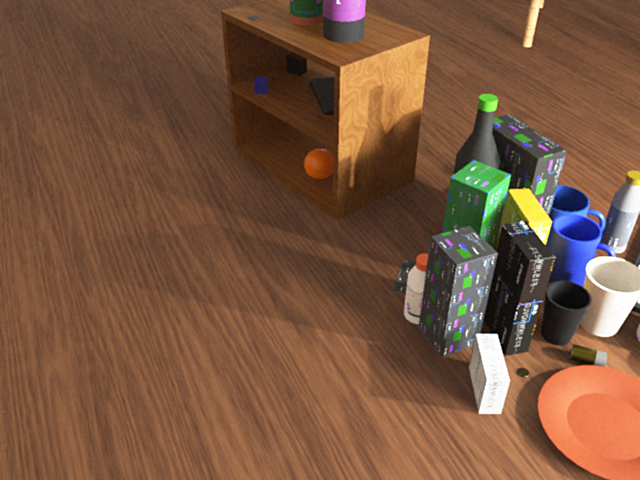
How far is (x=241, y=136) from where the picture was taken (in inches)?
59.51

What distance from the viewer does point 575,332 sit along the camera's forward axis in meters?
1.075

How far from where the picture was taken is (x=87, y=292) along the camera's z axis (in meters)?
1.149

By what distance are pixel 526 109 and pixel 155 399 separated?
3.984ft

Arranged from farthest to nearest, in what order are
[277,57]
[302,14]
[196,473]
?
[277,57]
[302,14]
[196,473]

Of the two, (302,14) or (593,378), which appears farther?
(302,14)

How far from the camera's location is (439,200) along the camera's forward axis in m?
1.373

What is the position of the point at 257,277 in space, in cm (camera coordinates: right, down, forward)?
(-11.3, 6.8, 118.1)

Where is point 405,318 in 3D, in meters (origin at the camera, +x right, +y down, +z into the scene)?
(0.144, 0.132, 1.100)

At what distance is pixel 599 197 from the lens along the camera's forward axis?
138.2 cm

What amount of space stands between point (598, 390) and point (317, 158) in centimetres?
70.0

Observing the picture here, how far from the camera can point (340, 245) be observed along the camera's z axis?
1.253 meters

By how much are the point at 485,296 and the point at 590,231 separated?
298 millimetres

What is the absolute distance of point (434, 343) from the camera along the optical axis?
1042 millimetres

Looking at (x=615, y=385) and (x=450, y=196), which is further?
(x=450, y=196)

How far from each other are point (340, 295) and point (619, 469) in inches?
19.70

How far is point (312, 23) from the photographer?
1268 mm
